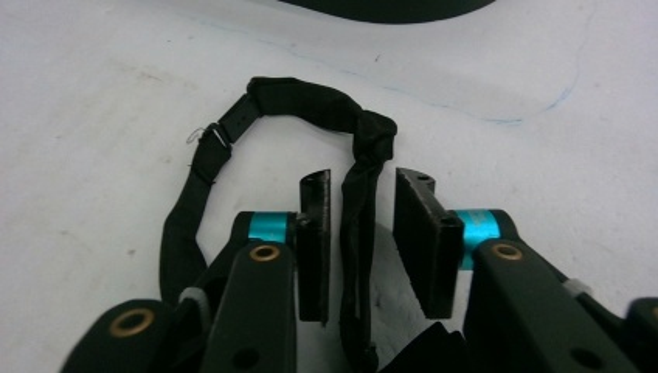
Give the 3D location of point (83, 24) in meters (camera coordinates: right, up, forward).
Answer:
(-0.122, 0.080, 0.166)

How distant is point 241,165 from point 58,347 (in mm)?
77

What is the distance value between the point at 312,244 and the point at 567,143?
4.22 inches

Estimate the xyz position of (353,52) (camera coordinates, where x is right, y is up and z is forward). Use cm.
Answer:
(1.1, 5.9, 14.8)

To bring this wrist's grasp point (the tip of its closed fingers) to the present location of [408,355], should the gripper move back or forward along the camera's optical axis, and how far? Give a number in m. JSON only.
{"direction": "back", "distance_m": 0.022}

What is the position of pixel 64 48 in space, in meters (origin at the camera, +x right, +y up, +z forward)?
(-0.125, 0.065, 0.158)

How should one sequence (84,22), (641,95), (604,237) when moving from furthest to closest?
1. (84,22)
2. (641,95)
3. (604,237)

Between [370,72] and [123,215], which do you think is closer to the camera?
[123,215]

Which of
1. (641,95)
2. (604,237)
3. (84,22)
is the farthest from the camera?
(84,22)

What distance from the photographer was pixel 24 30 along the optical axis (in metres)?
0.17

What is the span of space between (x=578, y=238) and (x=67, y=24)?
0.780 feet

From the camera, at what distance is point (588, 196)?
0.11m

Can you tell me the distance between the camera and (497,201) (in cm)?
11.3

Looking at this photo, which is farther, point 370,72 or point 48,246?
point 370,72

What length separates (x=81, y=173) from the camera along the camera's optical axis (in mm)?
126

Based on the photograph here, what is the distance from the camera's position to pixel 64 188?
4.86 inches

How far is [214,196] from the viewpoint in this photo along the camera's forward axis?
0.390ft

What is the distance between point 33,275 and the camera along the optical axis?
0.11 m

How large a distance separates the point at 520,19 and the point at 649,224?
10.0 centimetres

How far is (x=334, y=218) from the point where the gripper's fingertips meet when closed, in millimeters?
14

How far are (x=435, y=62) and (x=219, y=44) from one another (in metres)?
0.10

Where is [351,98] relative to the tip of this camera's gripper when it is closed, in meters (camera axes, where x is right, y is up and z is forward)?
(0.000, 0.039, 0.014)

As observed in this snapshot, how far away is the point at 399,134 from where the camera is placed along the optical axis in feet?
0.42

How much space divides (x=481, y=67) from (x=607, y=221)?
0.07 metres

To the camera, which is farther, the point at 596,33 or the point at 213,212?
the point at 596,33

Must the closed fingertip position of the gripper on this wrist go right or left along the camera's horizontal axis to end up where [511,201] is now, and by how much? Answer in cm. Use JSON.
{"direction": "right", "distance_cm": 5.2}

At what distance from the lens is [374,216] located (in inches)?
3.87
